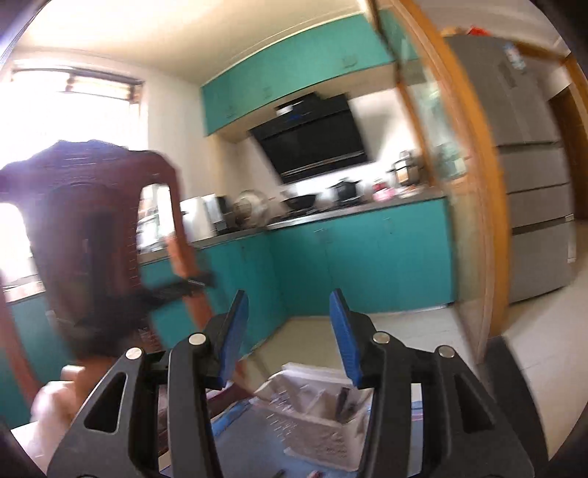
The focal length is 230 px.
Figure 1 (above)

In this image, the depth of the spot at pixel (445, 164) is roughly 1.04m.
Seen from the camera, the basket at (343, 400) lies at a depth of 0.23m.
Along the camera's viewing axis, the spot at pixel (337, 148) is 1.75m out.
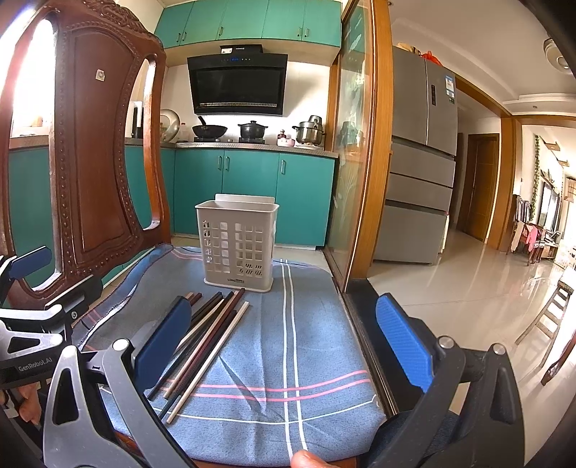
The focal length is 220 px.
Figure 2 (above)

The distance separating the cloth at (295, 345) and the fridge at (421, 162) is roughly 1.71m.
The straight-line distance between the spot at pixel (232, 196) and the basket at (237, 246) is 0.11m.
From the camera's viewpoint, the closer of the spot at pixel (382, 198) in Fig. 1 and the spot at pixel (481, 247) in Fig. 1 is the spot at pixel (481, 247) in Fig. 1.
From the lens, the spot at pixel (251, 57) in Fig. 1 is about 1.62m away.
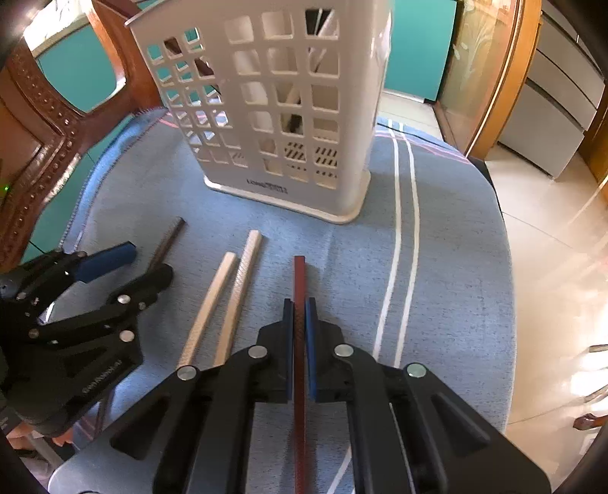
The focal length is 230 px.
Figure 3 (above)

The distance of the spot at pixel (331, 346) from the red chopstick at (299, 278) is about 0.06m.
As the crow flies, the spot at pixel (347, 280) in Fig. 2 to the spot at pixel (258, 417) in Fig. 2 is 1.10m.
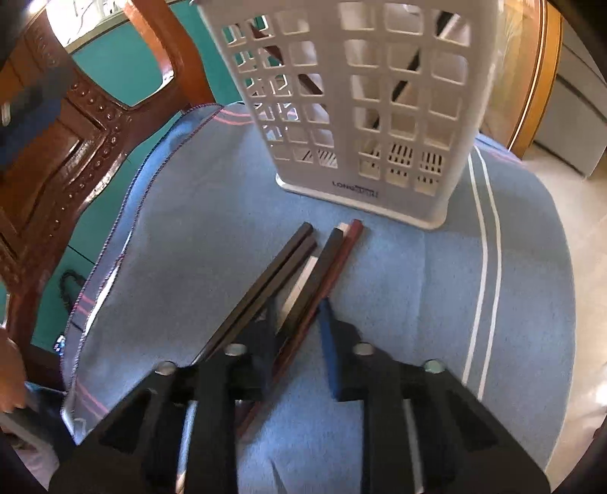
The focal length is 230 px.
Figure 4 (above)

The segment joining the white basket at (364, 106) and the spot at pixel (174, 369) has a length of 0.13m.
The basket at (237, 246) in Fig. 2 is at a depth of 0.38m.
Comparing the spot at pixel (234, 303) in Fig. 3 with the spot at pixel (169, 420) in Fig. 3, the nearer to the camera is the spot at pixel (169, 420) in Fig. 3.
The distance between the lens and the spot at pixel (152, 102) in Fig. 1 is 1.43m.
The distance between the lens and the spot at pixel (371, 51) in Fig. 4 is 0.07m.
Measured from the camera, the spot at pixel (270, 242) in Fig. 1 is 1.73m away.
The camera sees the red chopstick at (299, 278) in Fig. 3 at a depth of 0.14m.
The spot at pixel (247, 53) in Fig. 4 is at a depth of 0.09m.
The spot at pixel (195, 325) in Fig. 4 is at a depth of 0.14m.
